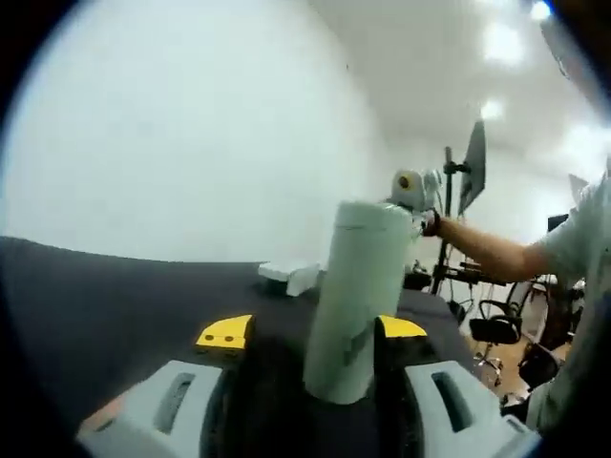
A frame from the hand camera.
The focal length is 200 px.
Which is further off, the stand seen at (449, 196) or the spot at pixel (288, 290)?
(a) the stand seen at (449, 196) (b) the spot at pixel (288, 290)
a
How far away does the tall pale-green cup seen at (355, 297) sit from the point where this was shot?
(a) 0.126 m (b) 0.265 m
a
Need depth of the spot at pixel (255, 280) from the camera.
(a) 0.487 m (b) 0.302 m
a
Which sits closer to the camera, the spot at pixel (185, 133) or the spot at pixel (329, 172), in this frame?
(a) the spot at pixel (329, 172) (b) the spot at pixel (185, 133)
b
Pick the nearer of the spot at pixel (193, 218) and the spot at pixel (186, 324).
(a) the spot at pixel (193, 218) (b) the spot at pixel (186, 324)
b
